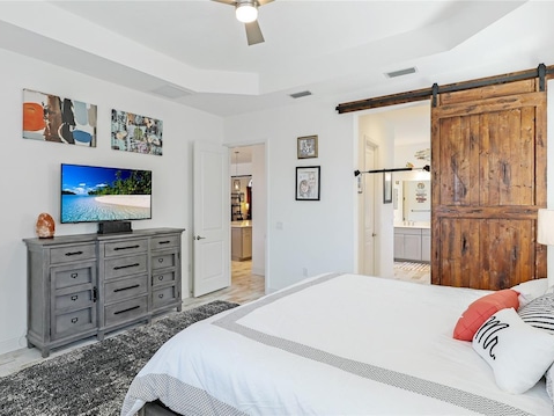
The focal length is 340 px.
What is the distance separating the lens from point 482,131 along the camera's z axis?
3.44m

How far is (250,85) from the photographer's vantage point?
4.27 meters

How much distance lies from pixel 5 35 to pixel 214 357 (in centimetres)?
307

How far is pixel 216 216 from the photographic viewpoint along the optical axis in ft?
16.7

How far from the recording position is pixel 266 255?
502 cm

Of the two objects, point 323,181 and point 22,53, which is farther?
point 323,181

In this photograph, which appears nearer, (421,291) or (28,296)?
(421,291)

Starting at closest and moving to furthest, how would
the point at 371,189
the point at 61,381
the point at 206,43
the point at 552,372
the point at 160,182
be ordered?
1. the point at 552,372
2. the point at 61,381
3. the point at 206,43
4. the point at 160,182
5. the point at 371,189

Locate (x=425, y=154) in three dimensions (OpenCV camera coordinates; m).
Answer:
(3.40, -1.23, 8.12)

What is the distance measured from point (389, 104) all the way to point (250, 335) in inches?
130

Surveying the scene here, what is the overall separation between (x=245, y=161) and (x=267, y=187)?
15.3 feet

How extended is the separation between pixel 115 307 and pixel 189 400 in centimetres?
221

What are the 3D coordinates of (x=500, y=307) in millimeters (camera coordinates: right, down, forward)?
(1073, 480, 1722)

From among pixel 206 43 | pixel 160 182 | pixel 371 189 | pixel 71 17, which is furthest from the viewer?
pixel 371 189

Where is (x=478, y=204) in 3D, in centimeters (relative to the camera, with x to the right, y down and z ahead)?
(196, -3, 348)

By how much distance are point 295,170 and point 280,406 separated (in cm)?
376

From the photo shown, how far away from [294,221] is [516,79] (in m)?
2.83

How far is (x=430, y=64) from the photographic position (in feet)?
11.1

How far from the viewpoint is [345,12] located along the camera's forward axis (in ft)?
9.55

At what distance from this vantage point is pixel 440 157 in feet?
12.0

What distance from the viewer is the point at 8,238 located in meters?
2.93

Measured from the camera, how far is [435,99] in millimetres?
3687

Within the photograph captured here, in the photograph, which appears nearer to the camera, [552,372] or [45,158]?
[552,372]
